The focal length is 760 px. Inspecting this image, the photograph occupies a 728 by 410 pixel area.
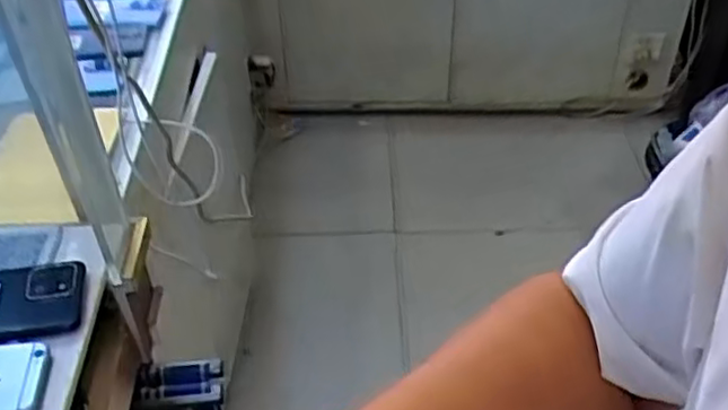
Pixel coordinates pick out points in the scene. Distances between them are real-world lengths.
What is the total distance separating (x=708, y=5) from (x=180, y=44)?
4.016 ft

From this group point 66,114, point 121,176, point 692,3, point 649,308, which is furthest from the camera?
point 692,3

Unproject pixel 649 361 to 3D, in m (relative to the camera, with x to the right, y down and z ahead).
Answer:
(0.135, 0.074, 0.350)

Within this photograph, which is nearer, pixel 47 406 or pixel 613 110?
pixel 47 406

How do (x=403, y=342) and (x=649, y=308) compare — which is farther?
(x=403, y=342)

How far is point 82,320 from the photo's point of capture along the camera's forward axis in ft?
2.028

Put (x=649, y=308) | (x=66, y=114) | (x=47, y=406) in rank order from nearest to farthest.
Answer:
(x=649, y=308) → (x=47, y=406) → (x=66, y=114)

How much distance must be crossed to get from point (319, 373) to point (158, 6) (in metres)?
0.968

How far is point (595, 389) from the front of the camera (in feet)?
1.183

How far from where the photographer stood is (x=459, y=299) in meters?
1.778

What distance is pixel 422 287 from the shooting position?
1716mm

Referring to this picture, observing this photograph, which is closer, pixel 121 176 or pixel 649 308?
pixel 649 308

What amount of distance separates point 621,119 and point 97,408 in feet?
5.022

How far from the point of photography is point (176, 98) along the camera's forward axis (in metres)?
0.969

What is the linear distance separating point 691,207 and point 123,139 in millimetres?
597

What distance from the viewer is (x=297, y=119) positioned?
5.807 ft

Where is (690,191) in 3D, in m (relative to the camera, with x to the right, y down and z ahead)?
(0.130, -0.005, 0.299)

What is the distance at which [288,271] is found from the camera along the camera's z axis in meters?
1.590

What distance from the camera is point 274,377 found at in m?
1.696

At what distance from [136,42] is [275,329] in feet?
2.676

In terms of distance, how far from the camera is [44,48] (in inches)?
22.95

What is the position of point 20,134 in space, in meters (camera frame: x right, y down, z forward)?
(-0.312, -0.062, 0.720)
